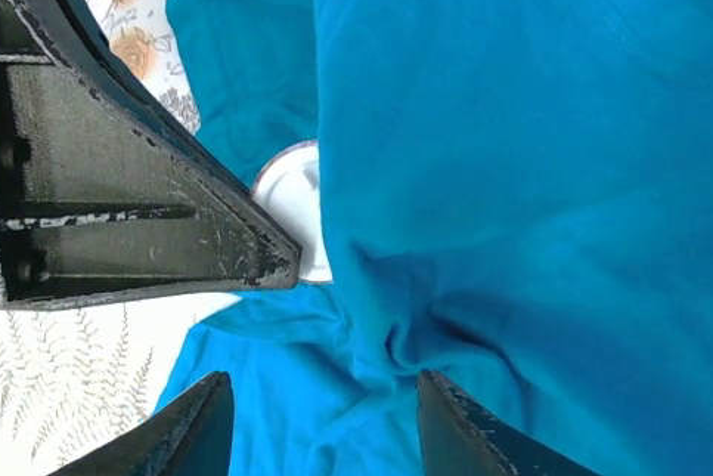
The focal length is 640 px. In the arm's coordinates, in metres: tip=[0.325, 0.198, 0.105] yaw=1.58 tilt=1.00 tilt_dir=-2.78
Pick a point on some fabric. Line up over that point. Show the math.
Fabric: at (631, 126)
Where the gripper would land: (451, 364)
Offset right in the picture ≈ 0.063 m
Offset up in the picture ≈ 0.079 m
Picture right, in the arm's axes = (cos(yaw), sin(yaw)) = (cos(1.58), sin(1.58)) = (-0.009, 1.000)
Picture up, in the arm's axes = (-sin(yaw), cos(yaw)) = (-1.000, -0.009)
Move = offset right × picture right + offset up × picture up = 0.063 × (-0.009, 1.000) + 0.079 × (-1.000, -0.009) = (-0.080, 0.062) m
New position = tip + move = (0.325, 0.198) + (-0.080, 0.062) = (0.245, 0.260) m
Length of the move = √((-0.080)² + 0.062²) = 0.101 m
Lined up to begin with (within 0.02 m)? 0.101 ≥ 0.02, so no
